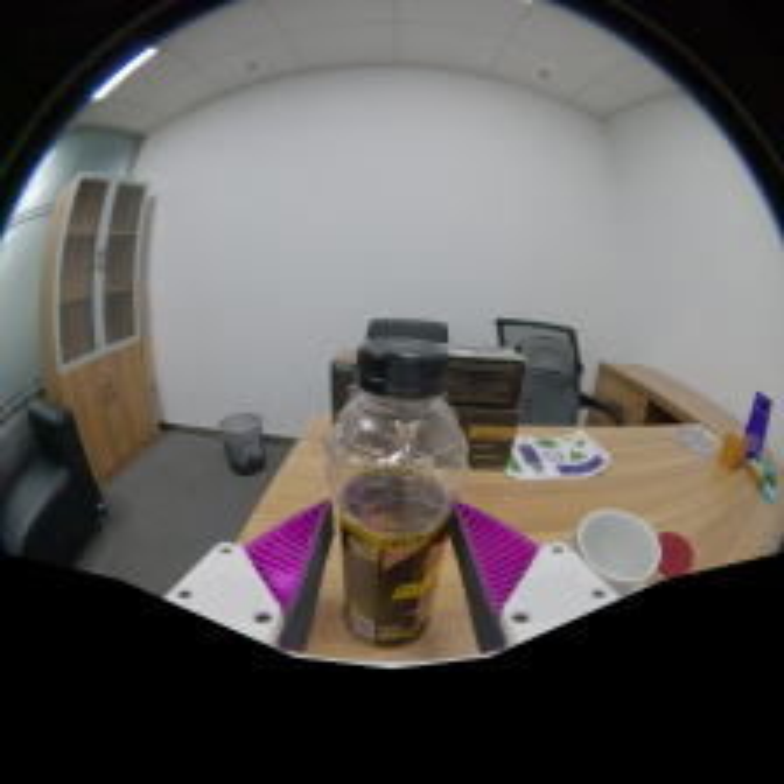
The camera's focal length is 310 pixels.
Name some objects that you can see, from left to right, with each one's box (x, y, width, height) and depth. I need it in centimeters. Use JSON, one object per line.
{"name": "black mesh trash can", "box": [220, 413, 46, 63], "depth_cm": 148.0}
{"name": "black office chair", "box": [368, 318, 80, 25], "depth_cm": 136.9}
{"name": "black office chair", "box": [497, 318, 126, 109], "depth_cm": 111.8}
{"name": "white printed paper", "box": [508, 430, 101, 50], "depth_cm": 46.0}

